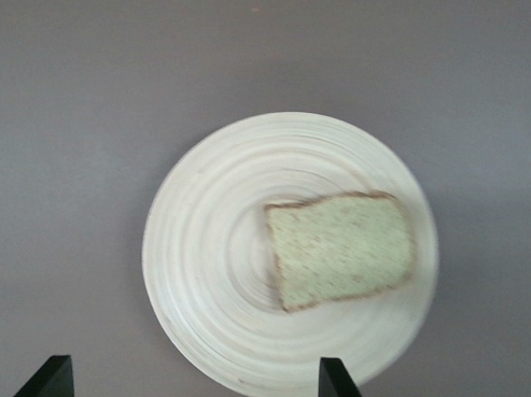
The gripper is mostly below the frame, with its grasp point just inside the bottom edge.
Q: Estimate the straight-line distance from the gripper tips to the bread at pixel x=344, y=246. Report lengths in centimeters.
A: about 30.1 centimeters
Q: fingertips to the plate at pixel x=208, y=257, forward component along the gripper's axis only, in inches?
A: about 11.7 inches
